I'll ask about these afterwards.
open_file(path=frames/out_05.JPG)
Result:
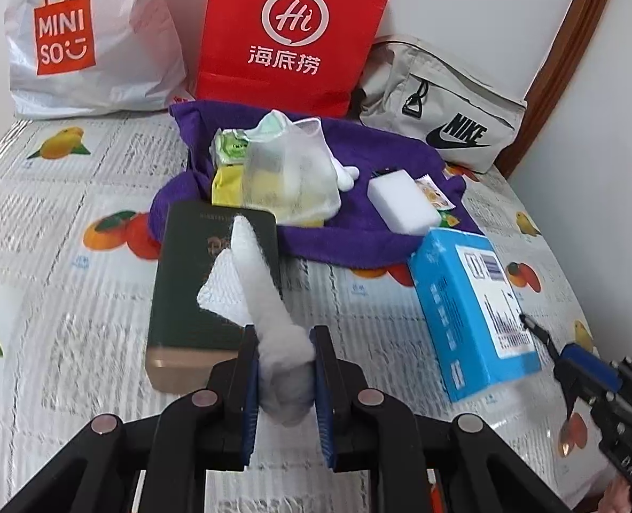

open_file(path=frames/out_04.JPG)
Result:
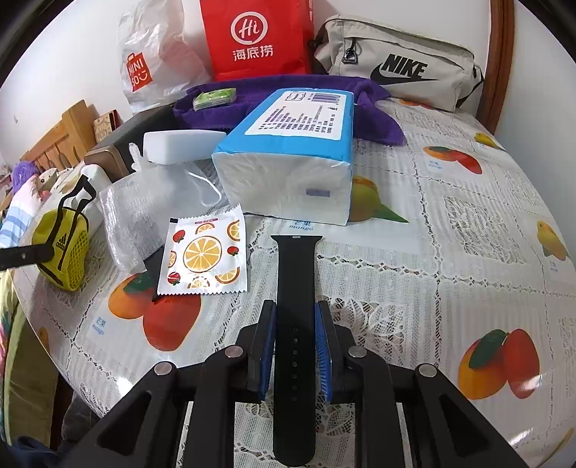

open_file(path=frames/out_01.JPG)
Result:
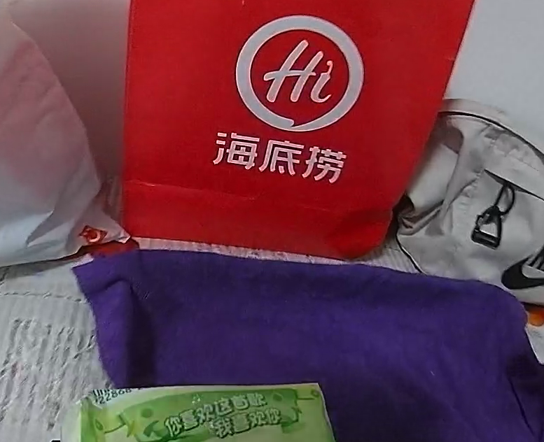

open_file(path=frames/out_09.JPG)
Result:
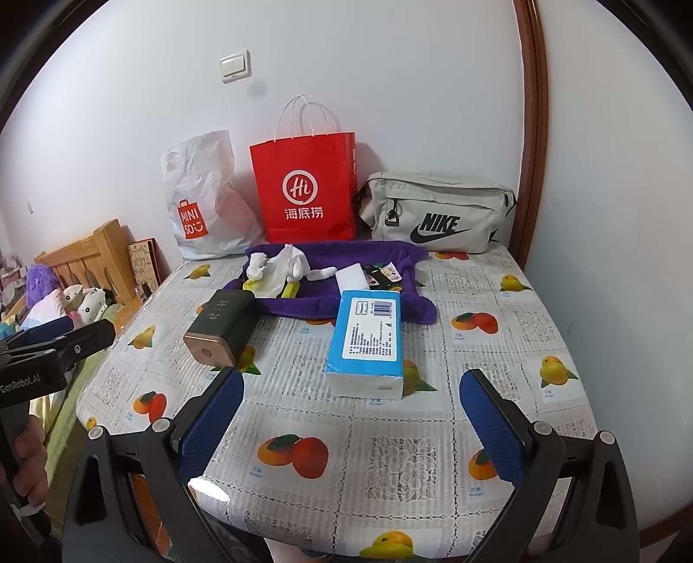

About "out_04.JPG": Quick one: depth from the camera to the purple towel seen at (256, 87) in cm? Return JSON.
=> {"estimate_cm": 40.3}
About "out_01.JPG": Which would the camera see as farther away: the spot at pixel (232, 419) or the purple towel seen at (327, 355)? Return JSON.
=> {"estimate": "purple towel seen at (327, 355)"}
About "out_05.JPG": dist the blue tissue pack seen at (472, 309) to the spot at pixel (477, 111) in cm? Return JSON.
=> {"estimate_cm": 40.0}
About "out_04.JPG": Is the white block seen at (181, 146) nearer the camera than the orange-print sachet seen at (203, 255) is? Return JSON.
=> {"estimate": false}
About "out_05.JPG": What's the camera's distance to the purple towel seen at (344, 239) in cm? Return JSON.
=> {"estimate_cm": 28.1}
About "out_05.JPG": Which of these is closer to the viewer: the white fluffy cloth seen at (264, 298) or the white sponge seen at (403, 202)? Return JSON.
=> {"estimate": "white fluffy cloth"}
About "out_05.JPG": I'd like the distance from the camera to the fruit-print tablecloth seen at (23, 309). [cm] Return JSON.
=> {"estimate_cm": 17.3}
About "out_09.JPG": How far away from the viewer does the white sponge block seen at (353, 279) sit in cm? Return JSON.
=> {"estimate_cm": 46.4}
